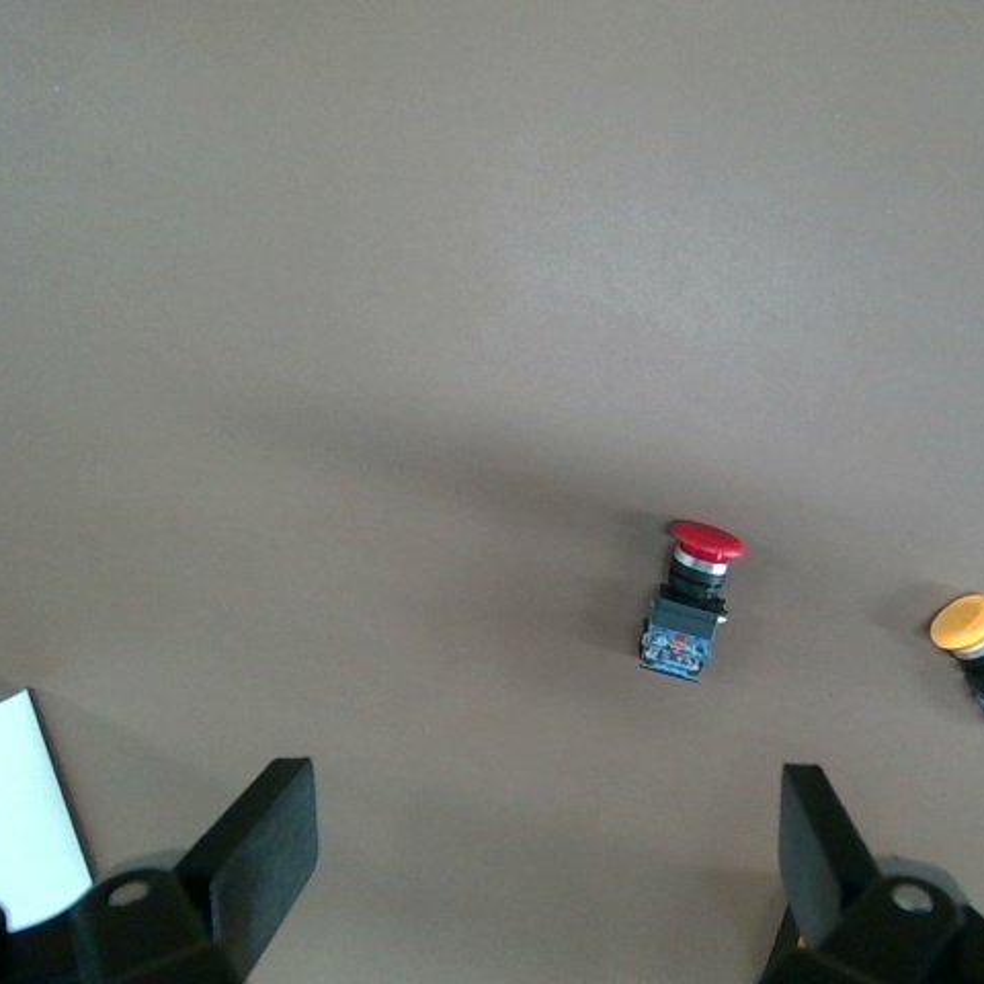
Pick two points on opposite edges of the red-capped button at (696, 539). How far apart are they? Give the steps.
Physical span ≈ 3.8 cm
Opposite edges: (670, 531), (742, 555)
Span in the image = √((742 − 670)² + (555 − 531)²) = 76 px
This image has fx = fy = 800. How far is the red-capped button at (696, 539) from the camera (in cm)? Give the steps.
Distance = focal length × physical span ÷ span in the image = 800 × 3.8 ÷ 76 = 40.0 cm
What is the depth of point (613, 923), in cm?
47.1
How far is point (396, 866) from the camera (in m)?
0.470
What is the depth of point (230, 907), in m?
0.116
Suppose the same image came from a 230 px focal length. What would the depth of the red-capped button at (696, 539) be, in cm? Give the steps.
Distance = focal length × physical span ÷ span in the image = 230 × 3.8 ÷ 76 = 11.5 cm
